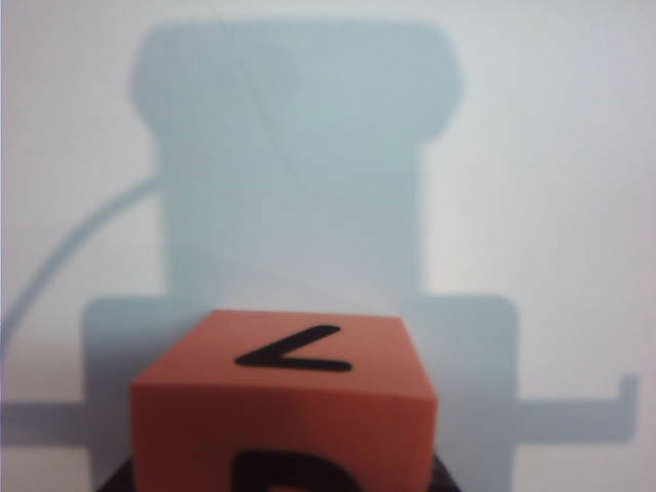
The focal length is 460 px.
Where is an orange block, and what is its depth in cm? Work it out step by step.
Pixel: (264, 402)
Edge pixels: (131, 401), (436, 401)
Apparent size = 436 - 131 = 305 px
Physical size ~ 4.7 cm
Distance from the camera = focal length * physical size / apparent size = 460 * 4.7 / 305 = 7.1 cm
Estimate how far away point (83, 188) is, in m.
0.123
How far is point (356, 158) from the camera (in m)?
0.124
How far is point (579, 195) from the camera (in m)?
0.126
